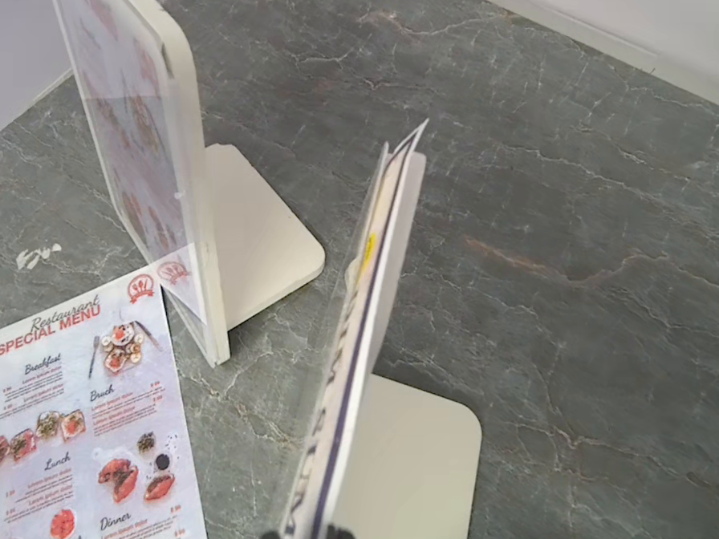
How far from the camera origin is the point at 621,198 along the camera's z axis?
384 mm

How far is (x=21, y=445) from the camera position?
13.30 inches

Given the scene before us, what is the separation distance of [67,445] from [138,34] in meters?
0.261

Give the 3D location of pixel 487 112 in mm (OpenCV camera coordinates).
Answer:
(95, -113, 428)

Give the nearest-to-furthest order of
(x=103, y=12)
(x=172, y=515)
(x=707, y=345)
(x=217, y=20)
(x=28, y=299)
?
(x=103, y=12), (x=172, y=515), (x=707, y=345), (x=28, y=299), (x=217, y=20)

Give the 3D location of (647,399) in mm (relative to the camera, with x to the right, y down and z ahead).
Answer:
(158, 67, 324)

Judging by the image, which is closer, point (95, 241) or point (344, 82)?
point (95, 241)

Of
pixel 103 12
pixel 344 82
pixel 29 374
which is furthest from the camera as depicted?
pixel 344 82

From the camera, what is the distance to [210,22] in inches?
20.21

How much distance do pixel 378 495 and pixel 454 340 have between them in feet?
0.326

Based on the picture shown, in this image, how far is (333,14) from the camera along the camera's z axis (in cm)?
50.0

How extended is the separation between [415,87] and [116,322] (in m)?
0.290

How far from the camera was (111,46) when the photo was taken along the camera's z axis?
0.230 meters

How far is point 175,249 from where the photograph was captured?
292 mm

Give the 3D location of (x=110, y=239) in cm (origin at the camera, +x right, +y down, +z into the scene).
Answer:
(-19.9, -2.3, 40.8)

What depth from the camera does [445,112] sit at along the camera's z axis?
17.00 inches

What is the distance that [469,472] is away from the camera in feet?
1.020

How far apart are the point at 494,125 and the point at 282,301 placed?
20.4 cm

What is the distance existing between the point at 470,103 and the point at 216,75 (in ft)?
0.742

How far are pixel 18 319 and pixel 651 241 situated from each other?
17.57 inches

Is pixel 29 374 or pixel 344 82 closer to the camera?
pixel 29 374

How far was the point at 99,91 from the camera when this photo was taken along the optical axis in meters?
0.284

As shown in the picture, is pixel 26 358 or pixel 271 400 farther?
pixel 26 358
